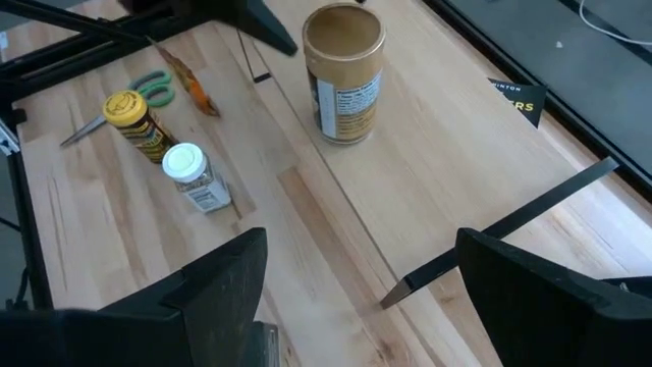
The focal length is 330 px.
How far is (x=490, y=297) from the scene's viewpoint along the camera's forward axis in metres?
0.09

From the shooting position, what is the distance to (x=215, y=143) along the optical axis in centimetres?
49.9

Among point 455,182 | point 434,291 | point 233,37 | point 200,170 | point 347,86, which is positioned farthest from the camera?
point 233,37

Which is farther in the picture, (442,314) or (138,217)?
(138,217)

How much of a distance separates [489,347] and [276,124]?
40.7cm

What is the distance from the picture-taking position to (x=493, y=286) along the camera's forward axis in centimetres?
8.5

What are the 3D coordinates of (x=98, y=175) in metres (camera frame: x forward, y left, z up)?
(0.482, 0.345, 0.014)

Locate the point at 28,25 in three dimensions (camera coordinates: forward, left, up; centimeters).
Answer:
(62.1, 57.7, 30.2)

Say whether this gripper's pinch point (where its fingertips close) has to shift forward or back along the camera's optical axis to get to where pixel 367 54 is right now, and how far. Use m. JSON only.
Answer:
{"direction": "forward", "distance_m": 0.112}

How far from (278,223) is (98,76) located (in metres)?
0.43

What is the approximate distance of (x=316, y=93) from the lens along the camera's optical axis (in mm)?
262

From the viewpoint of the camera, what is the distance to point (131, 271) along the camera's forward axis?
0.42 meters

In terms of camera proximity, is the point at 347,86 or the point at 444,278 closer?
the point at 347,86

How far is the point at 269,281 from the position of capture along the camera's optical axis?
0.41 metres

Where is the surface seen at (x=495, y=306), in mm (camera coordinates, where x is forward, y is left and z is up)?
(84, -42, -31)

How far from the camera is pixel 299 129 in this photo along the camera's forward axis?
505 millimetres

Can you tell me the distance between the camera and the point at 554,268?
0.07 meters

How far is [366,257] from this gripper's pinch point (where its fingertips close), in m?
0.32

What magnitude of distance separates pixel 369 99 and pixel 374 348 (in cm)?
27.7

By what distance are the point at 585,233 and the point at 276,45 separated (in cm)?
44.6

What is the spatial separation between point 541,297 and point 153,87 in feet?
2.01

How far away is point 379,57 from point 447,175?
0.13 m

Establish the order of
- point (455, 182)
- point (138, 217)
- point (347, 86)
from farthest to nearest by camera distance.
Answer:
point (138, 217) > point (455, 182) > point (347, 86)

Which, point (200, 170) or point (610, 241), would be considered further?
point (610, 241)

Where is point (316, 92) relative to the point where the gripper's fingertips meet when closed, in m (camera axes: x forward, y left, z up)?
(0.152, 0.023, 0.092)

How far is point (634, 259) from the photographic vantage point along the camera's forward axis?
405mm

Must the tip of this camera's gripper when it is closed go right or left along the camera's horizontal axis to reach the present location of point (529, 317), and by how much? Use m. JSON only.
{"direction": "right", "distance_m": 0.033}
